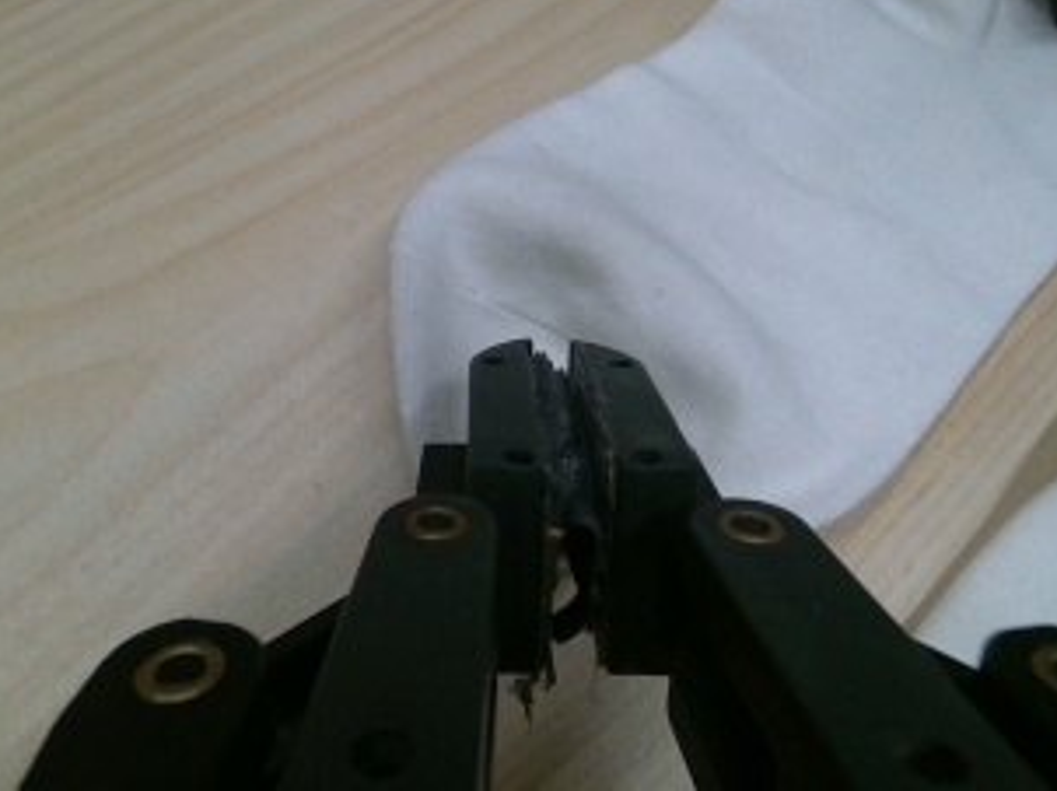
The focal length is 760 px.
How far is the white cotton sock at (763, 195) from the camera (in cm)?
14.0
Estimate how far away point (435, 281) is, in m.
0.108
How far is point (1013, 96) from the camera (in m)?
0.157
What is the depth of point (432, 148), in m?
0.140
